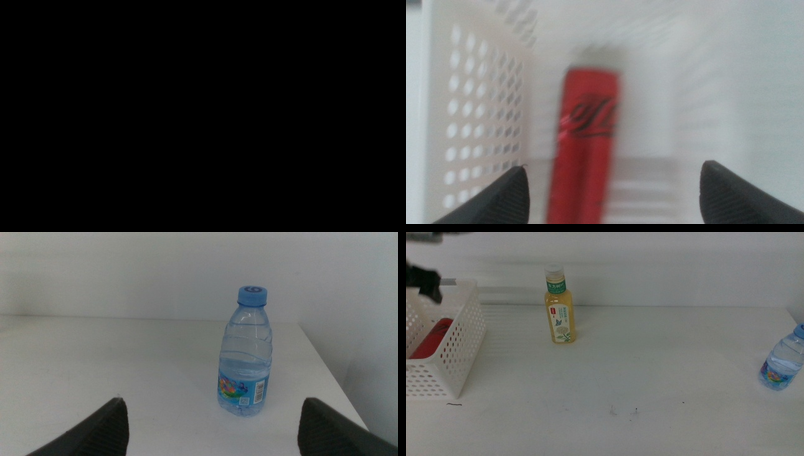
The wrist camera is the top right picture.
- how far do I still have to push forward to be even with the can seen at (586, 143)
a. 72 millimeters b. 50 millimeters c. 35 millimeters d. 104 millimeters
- d
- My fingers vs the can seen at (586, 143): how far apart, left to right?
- Left by 19 millimeters
